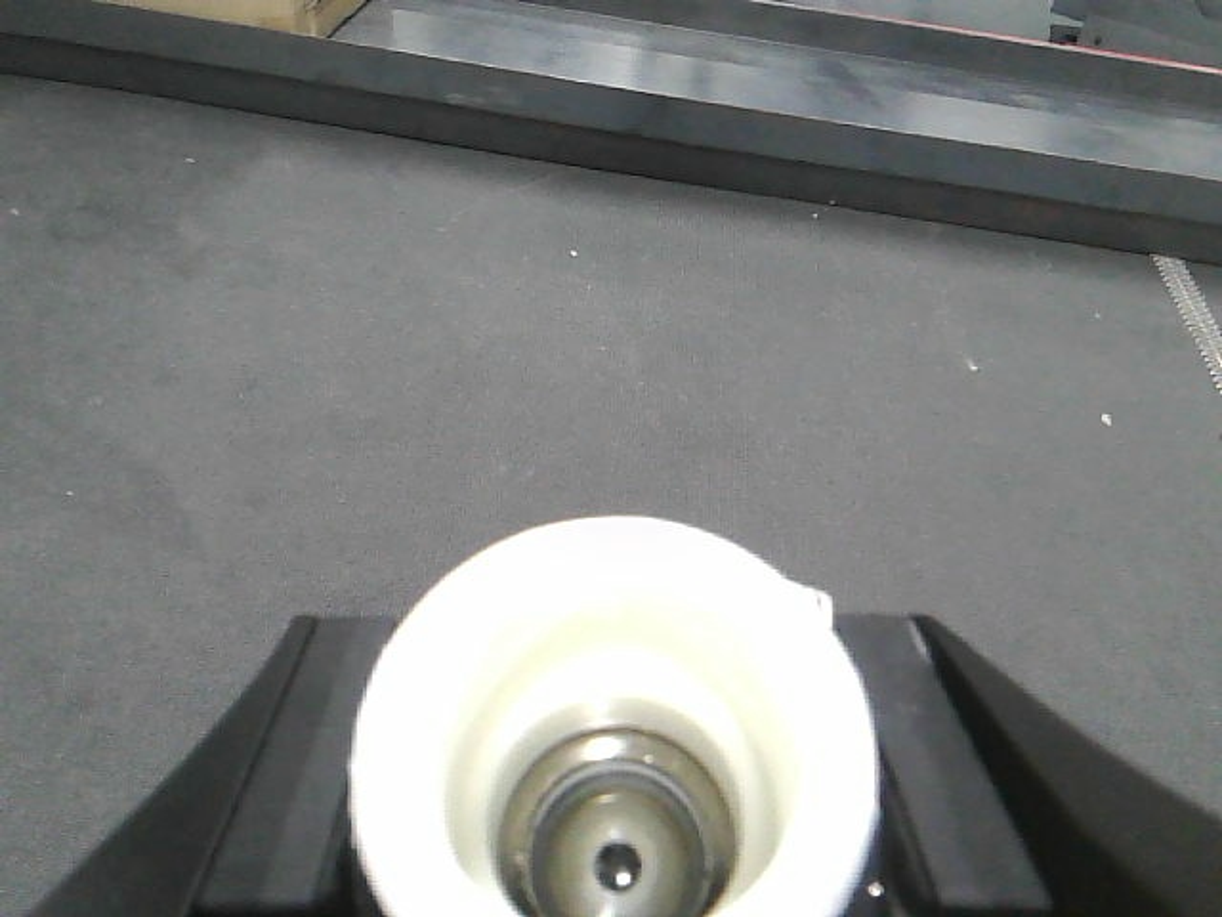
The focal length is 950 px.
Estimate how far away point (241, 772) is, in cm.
8.4
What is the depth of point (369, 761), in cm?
8.1
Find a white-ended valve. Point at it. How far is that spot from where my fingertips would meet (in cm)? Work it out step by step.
Where the fingertips would meet: at (609, 664), depth ≈ 12.0 cm
White-ended valve: at (613, 721), depth ≈ 10.4 cm
Forward = object depth − fingertip depth = 10.4 − 12.0 = -1.6 cm
Right of the fingertips ≈ 0.1 cm
Down from the fingertips ≈ 0.2 cm
Total distance = √(forward² + right² + down²) = √((-1.6)² + 0.1² + 0.2²) = 1.6 cm
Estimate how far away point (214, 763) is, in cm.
8.3
